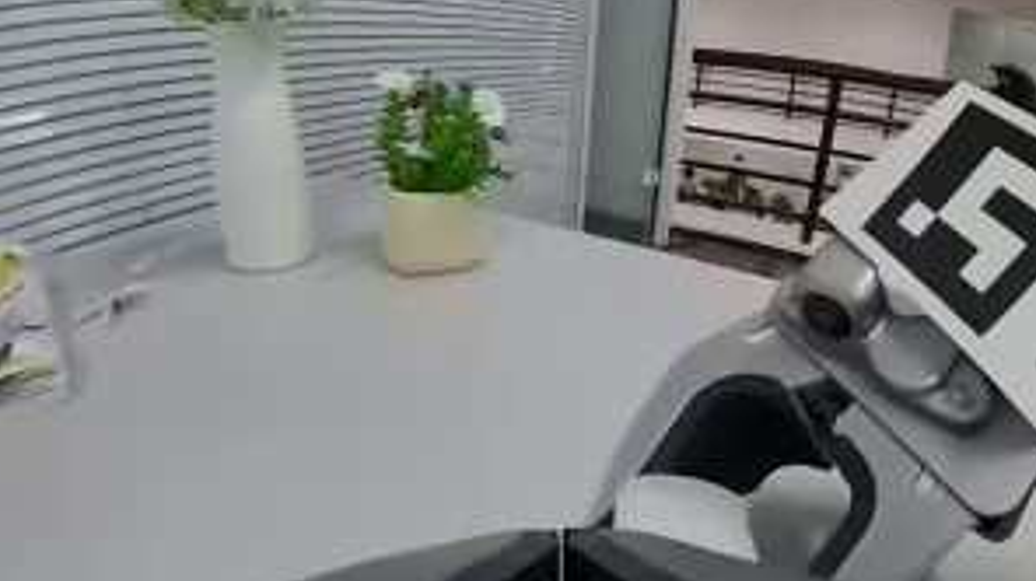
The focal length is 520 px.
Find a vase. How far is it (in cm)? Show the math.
Location: (435, 232)
Edge pixels: (383, 232), (484, 232)
Size in the image = 484 − 383 = 101 px
Physical size ≈ 10.0 cm
Depth = focal length × physical size / size in the image = 520 × 10.0 / 101 = 51.5 cm
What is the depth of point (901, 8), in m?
3.466
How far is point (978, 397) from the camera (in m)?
0.118
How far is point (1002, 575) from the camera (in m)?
0.192
